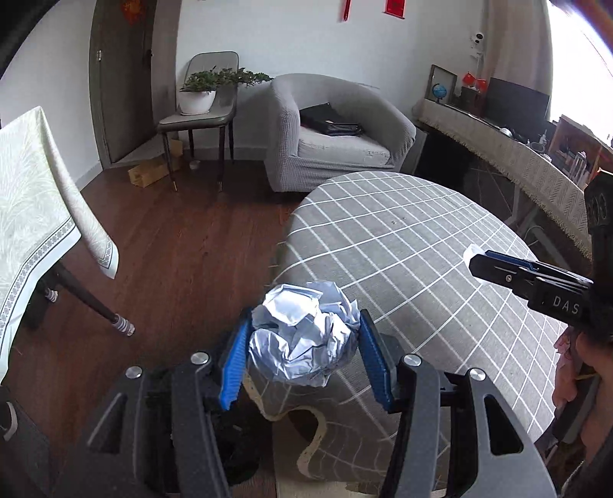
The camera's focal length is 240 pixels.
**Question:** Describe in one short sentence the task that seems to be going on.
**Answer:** Someone seems to be using grippers to pick up and move a crumpled ball at a covered table.

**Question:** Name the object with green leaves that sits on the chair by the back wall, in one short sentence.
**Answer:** It is a potted plant in a white pot.

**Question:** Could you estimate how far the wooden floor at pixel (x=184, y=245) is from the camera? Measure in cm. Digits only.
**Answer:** 92.1

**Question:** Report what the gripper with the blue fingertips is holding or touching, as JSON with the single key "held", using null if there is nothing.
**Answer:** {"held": "crumpled ball of silvery paper or foil"}

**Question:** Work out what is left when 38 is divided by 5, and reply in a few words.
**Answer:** A remainder of 3.

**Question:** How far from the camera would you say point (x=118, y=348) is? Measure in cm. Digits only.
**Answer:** 54.7

